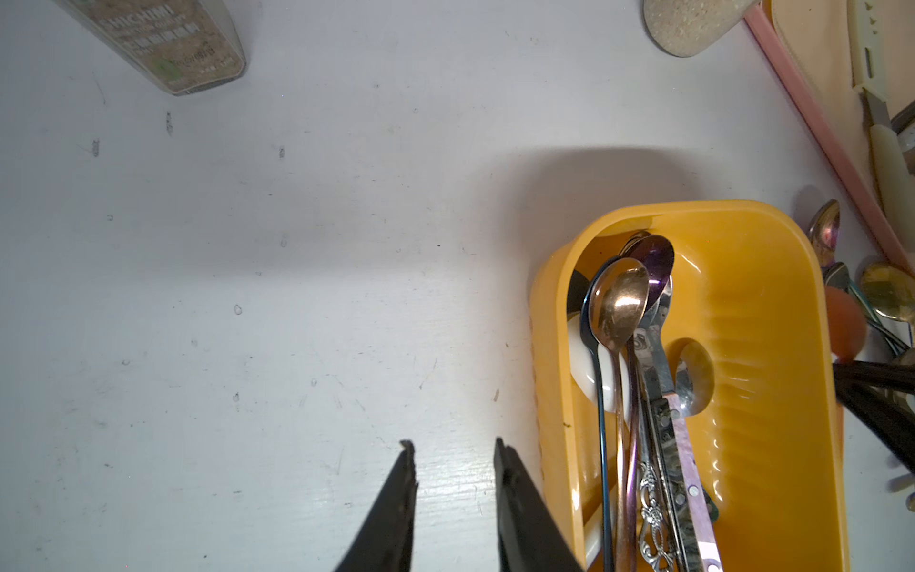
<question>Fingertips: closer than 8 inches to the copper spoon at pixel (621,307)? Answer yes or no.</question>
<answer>Yes</answer>
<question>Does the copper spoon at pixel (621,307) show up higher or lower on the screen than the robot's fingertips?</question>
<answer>Higher</answer>
